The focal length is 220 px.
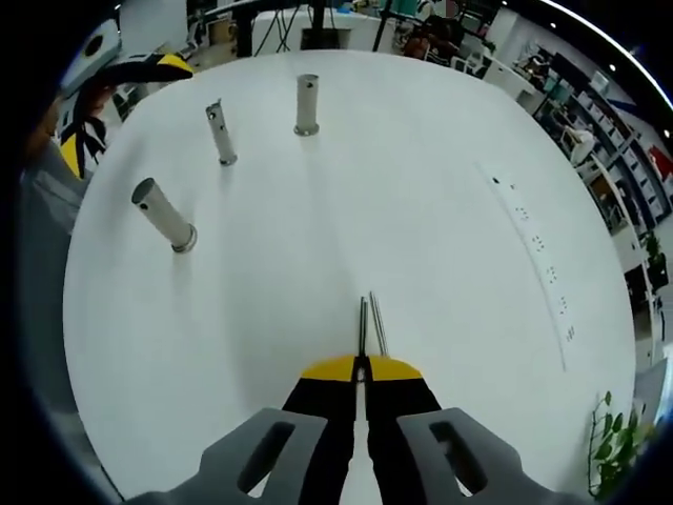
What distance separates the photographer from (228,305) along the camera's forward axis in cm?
13.1

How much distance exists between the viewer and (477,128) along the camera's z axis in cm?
28.7

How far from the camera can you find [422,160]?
21.6 cm

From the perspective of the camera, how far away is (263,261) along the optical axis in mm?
147

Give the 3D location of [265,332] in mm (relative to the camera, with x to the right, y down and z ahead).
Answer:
(-54, 49, 129)

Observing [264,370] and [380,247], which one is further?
[380,247]

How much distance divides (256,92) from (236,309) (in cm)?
30.4

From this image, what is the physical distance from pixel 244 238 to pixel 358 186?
102mm

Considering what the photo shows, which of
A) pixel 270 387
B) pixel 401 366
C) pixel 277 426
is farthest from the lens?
pixel 270 387

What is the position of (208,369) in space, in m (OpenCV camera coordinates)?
(-0.094, 0.075, 0.111)

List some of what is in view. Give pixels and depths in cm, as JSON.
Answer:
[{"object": "cotter pin", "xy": [364, 323], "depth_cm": 14.1}]

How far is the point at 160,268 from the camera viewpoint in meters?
0.129

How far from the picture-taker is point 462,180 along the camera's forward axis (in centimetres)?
21.5

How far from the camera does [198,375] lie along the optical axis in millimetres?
108

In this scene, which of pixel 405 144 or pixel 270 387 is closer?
pixel 270 387

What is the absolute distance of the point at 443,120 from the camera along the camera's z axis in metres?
0.270

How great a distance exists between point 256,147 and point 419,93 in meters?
0.301

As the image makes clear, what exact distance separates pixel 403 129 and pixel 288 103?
5.91 inches
